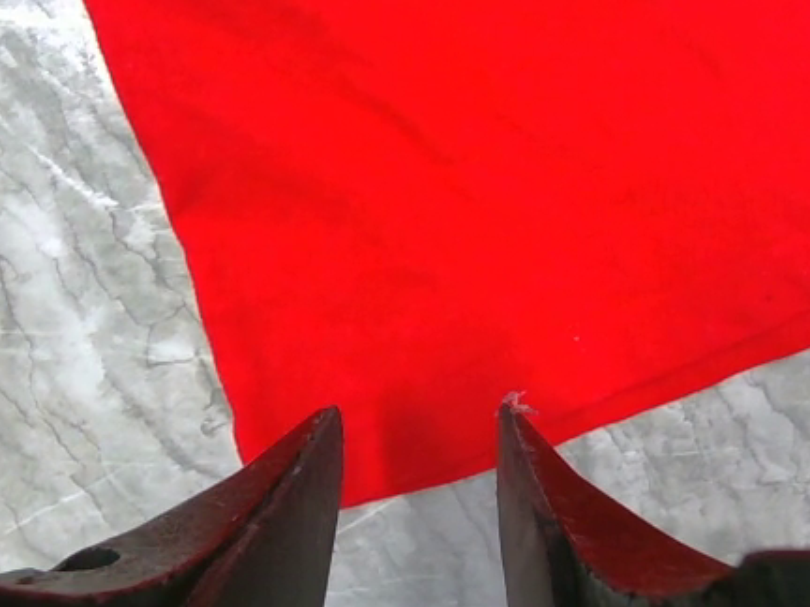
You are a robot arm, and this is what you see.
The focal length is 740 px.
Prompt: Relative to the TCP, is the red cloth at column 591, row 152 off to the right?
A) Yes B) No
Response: A)

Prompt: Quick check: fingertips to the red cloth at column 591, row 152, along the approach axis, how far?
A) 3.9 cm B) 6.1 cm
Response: B)

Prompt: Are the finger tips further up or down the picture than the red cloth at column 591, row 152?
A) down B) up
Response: A)

